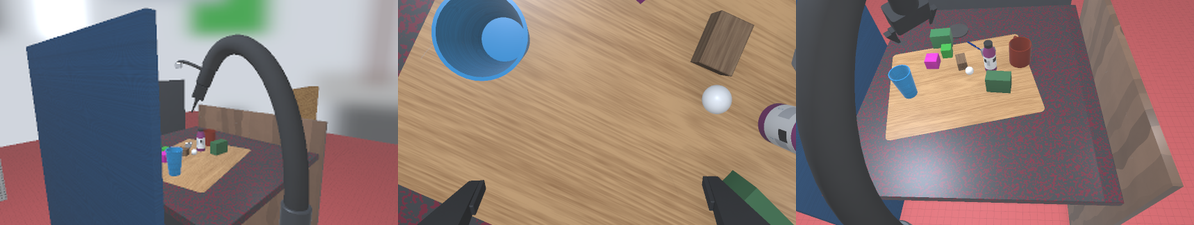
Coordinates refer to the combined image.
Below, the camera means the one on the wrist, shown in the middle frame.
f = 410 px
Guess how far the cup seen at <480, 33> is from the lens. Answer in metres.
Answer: 0.408 metres.
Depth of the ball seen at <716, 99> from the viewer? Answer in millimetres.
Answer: 408 millimetres.
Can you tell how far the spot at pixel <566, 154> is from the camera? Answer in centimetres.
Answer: 43.9 centimetres.
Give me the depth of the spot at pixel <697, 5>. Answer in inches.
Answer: 16.7 inches.
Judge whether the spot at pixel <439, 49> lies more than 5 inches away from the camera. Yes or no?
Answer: Yes.
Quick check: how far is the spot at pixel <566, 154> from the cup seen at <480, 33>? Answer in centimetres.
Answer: 15.0 centimetres.
